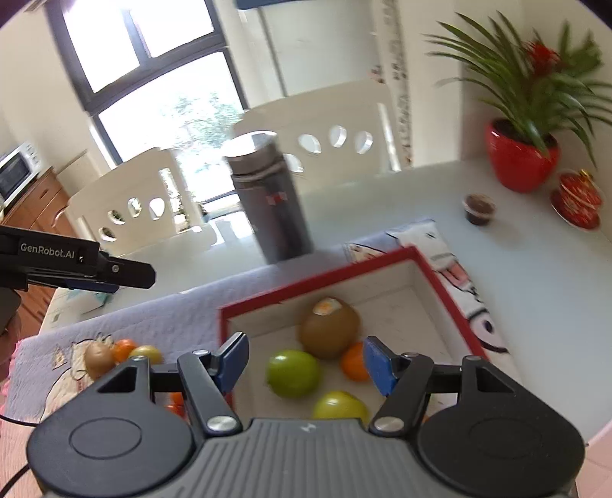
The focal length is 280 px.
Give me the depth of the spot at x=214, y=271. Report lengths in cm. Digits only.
46.2
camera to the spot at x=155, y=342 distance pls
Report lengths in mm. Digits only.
355
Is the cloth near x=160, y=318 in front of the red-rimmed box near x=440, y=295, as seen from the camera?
nope
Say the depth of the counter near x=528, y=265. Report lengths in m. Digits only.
0.323
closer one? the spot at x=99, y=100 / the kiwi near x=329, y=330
kiwi near x=329, y=330
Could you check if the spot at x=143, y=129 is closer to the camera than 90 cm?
nope
